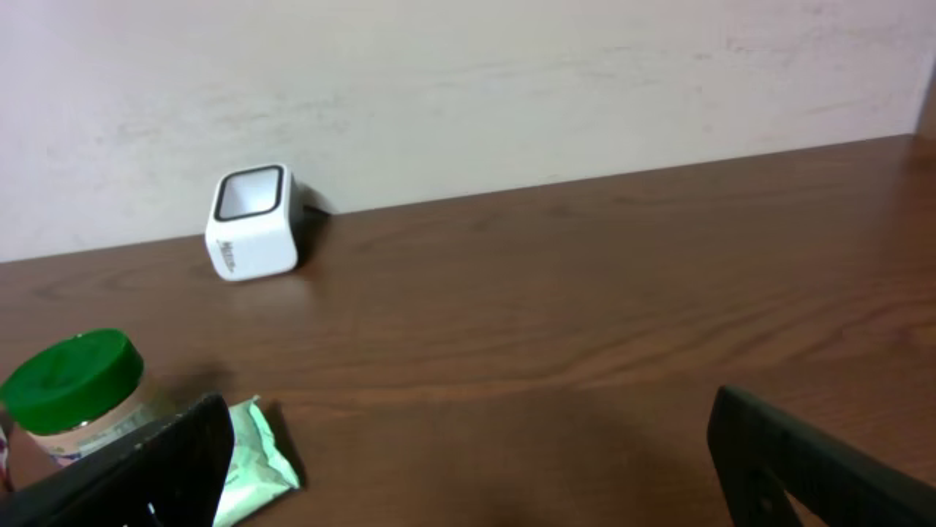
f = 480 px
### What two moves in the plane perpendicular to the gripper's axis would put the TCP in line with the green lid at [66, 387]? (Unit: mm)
It's 220 mm left and 99 mm down.

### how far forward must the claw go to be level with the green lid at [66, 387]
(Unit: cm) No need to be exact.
Approx. 13 cm.

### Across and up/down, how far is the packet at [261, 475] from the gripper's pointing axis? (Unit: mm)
It's 116 mm left and 150 mm down.

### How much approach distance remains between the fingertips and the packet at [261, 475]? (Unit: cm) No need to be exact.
12 cm in the pointing direction.

